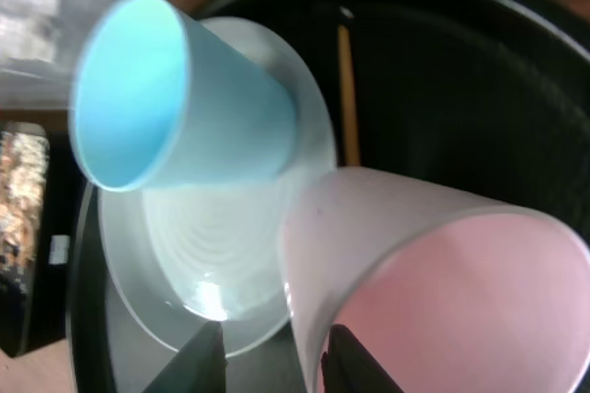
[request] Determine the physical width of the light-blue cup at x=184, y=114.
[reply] 65 mm
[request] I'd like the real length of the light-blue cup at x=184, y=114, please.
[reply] 94 mm
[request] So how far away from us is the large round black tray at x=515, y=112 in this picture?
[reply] 163 mm
